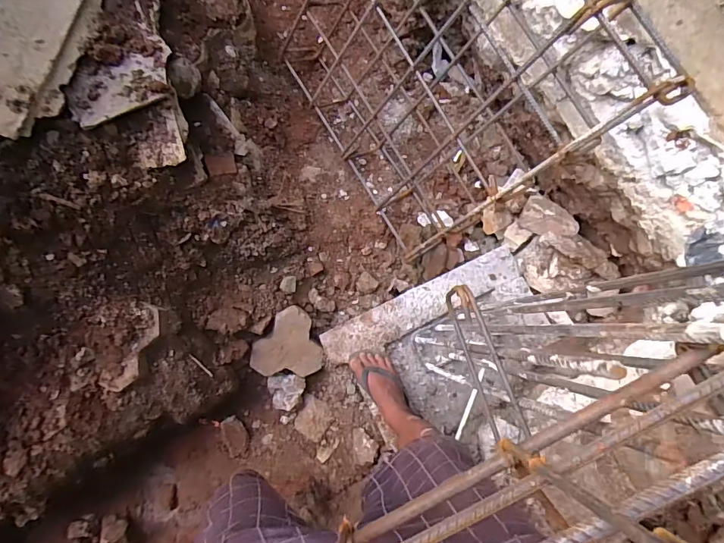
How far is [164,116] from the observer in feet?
2.78

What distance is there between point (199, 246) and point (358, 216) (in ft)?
1.43

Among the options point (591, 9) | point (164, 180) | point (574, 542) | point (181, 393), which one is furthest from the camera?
point (181, 393)

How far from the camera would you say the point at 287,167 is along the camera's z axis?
1141 millimetres

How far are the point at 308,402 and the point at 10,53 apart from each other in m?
0.96

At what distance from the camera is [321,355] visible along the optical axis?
3.834 ft

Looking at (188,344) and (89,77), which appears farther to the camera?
(188,344)

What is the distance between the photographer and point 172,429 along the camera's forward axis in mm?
1097

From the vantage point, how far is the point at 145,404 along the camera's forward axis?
3.155 ft

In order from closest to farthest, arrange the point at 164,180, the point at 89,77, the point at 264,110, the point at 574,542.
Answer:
the point at 574,542
the point at 89,77
the point at 164,180
the point at 264,110

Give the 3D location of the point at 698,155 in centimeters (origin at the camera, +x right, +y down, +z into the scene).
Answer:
(61.5, -21.1, 80.1)

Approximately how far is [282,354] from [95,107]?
667mm

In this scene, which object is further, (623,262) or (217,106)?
(623,262)

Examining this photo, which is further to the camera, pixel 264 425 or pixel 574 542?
pixel 264 425

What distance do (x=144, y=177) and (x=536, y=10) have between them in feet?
2.71

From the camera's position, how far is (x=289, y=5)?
1.25m

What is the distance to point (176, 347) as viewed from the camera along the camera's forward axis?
97.0 cm

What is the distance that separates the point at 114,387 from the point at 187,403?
0.527 ft

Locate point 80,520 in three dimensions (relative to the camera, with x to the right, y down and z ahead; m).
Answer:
(-0.675, 0.598, 1.053)

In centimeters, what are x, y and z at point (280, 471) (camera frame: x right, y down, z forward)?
(-21.5, 52.8, 115.9)

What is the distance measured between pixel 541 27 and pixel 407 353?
806 millimetres

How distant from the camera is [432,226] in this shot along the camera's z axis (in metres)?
1.23

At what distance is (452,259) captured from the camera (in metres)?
1.23
